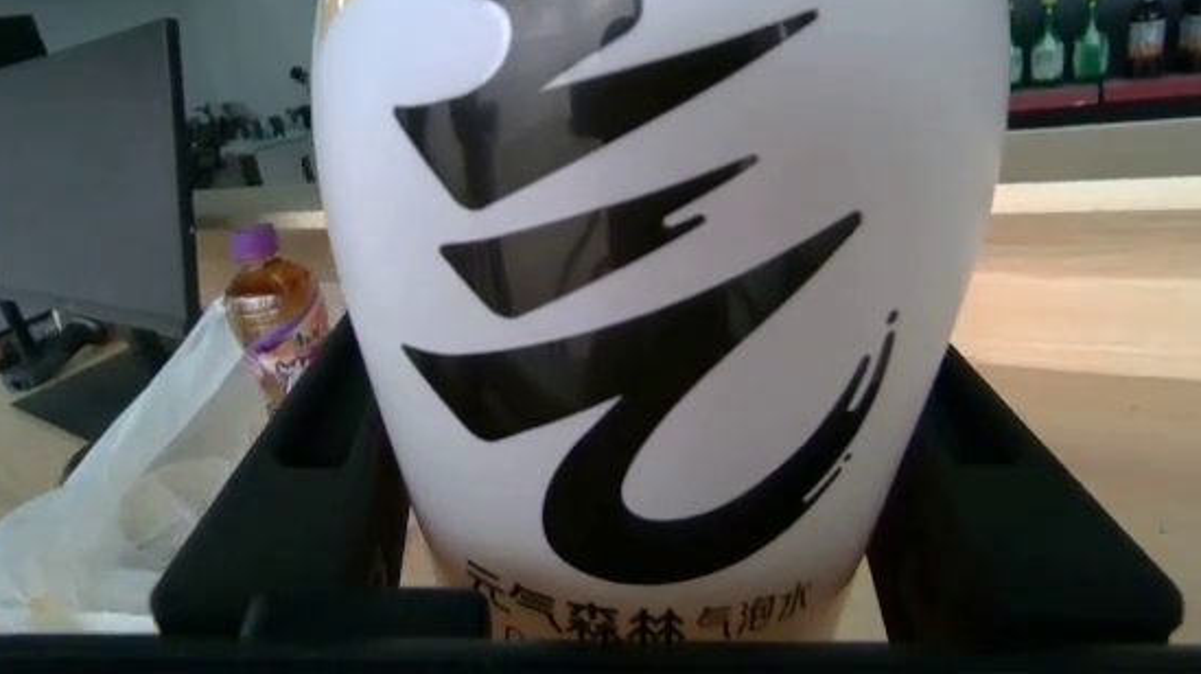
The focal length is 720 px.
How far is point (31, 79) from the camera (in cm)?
81.5
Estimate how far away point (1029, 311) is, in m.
0.52
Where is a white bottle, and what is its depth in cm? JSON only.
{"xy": [657, 141], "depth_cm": 5.5}
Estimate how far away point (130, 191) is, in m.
0.70
